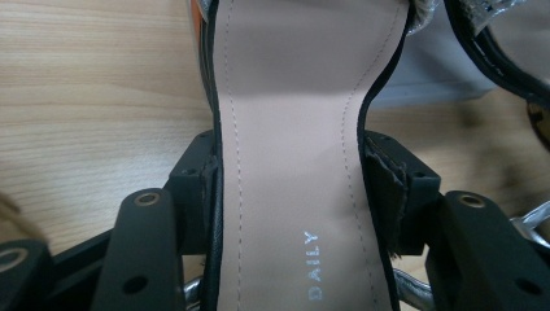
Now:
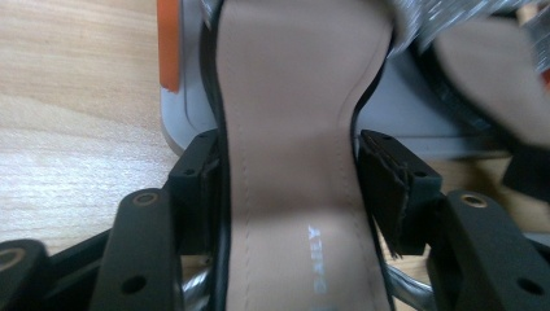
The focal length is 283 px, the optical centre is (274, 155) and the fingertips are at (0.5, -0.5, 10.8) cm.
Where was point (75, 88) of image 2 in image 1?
[140, 75]
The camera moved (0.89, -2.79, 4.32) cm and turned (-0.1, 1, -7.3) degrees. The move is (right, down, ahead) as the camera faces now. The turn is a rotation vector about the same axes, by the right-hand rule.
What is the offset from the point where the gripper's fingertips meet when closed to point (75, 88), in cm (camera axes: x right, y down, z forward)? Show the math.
Match in image 1: (140, 75)
Lens distortion: small
Corrected for the turn = (140, 75) rotated by (0.1, -1, 7.3) degrees = (145, 57)
Disparity in x = 145 − 75 = 70 px
Pixels from centre = 145 − 274 = -129 px
Depth = (focal length × move right − pixels from centre × move ahead) ÷ disparity = (283 × 0.89 − (-129) × 4.32) ÷ 70 = (251.87 − (-557.28)) ÷ 70 = 809.15 ÷ 70 = 11.6 cm
Right of the camera ≈ -8.3 cm
Down from the camera ≈ -2.8 cm
From the fingertips = (right, down, depth) − fingertips = (-8.3, -2.8, 11.6) − (0.5, -0.5, 10.8) = (-8.8, -2.3, 0.8) cm
Would the fingertips close on that exact spot? no
